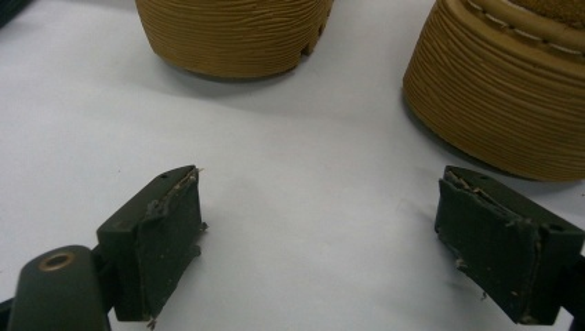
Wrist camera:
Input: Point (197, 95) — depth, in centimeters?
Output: approx. 13.8 centimeters
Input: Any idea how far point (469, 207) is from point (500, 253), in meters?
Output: approx. 0.012 meters
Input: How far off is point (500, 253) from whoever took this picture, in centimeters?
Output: approx. 6.6 centimeters
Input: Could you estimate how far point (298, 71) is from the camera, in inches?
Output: approx. 5.8 inches
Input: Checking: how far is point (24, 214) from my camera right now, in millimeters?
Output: approx. 106 millimeters
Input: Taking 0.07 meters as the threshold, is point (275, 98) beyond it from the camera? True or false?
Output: true
